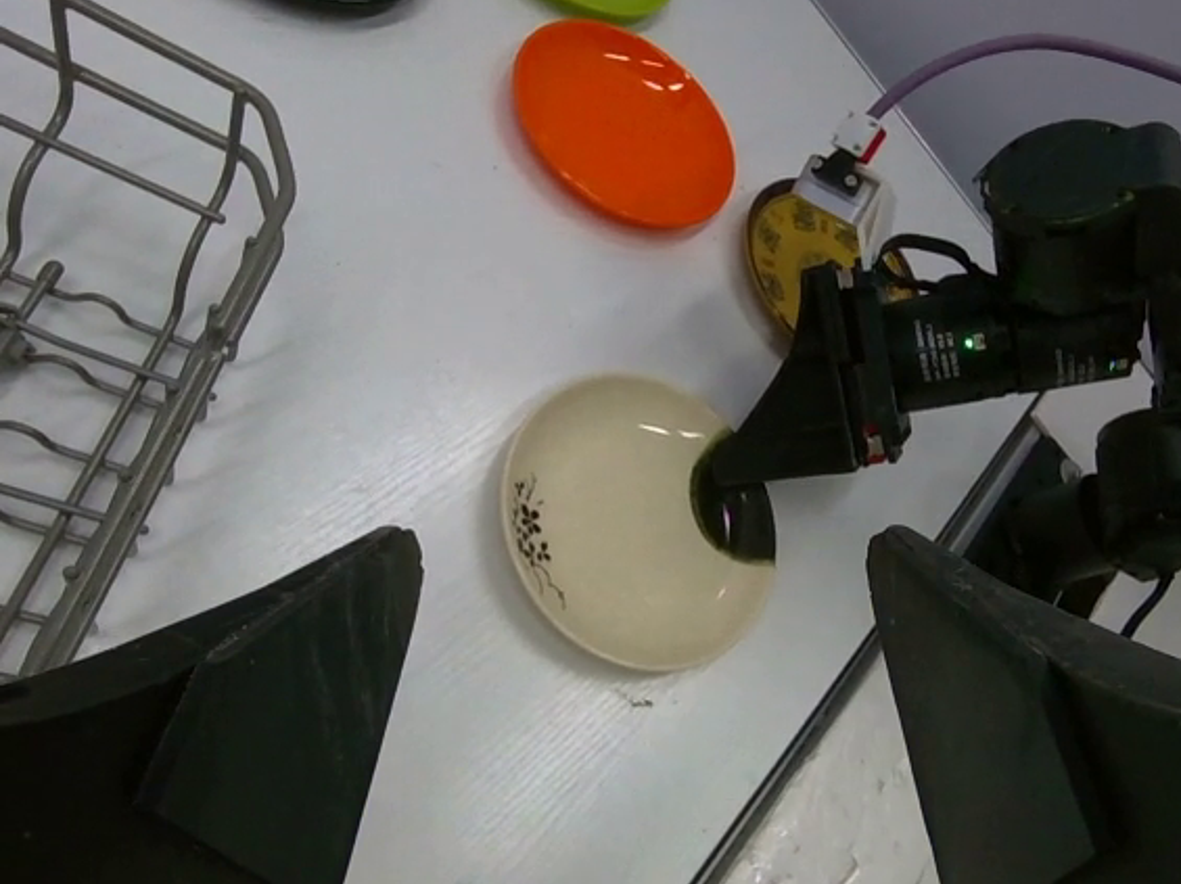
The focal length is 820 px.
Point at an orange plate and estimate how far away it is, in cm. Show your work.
Location: (619, 120)
Opposite edges: (533, 35), (712, 213)
Size in the image = √((712 − 533)² + (213 − 35)²) = 252 px
Physical size ≈ 14.9 cm
Depth = focal length × physical size / size in the image = 820 × 14.9 / 252 = 48.5 cm
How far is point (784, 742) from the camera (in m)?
0.411
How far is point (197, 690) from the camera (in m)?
0.080
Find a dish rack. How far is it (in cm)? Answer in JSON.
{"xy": [128, 368], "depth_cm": 31.0}
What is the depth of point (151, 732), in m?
0.073
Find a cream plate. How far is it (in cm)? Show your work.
Location: (615, 559)
Opposite edges: (581, 384), (677, 667)
Size in the image = √((677 − 581)² + (667 − 384)²) = 299 px
Physical size ≈ 14.6 cm
Depth = focal length × physical size / size in the image = 820 × 14.6 / 299 = 40.0 cm
